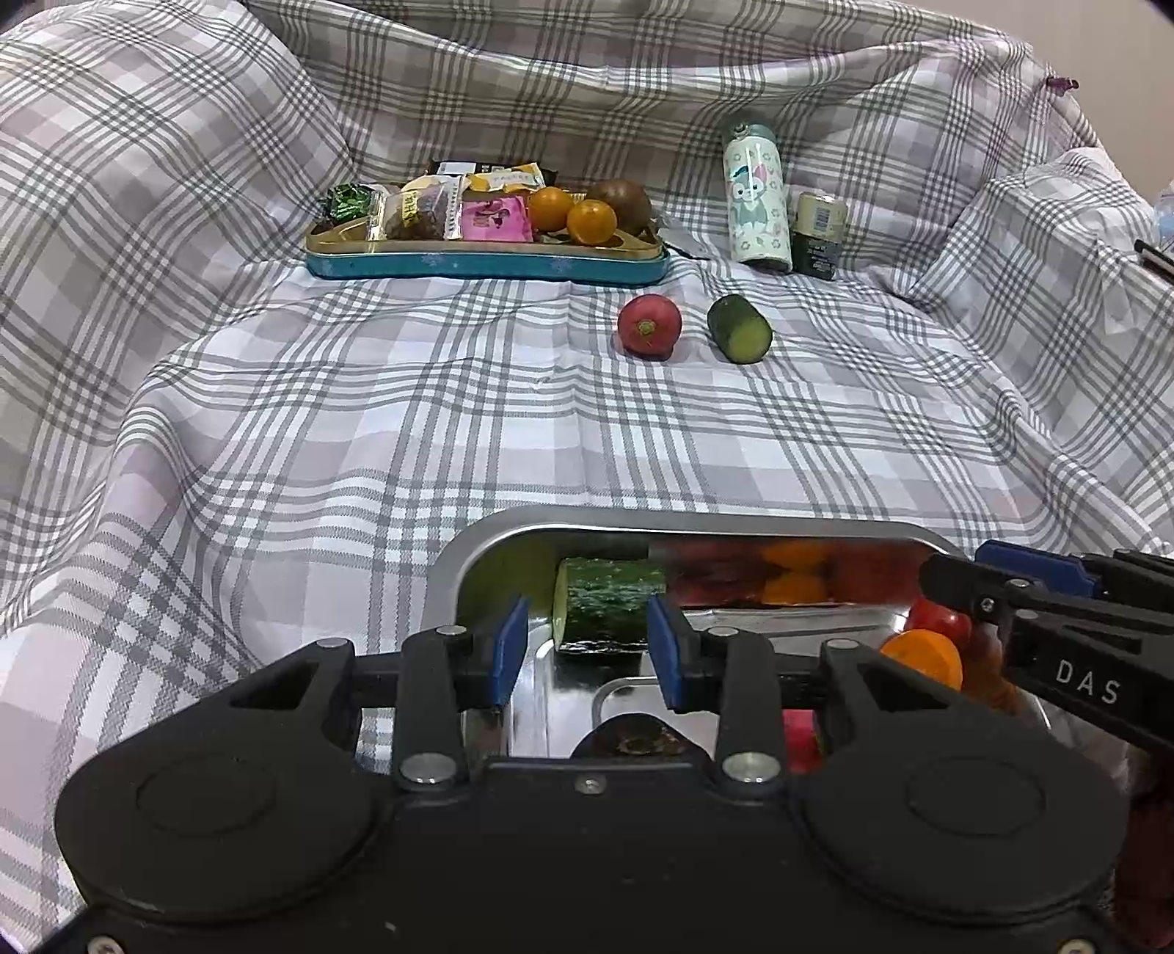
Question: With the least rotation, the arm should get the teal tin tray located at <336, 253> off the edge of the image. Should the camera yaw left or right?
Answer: right

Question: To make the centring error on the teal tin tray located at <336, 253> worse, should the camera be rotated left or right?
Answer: right

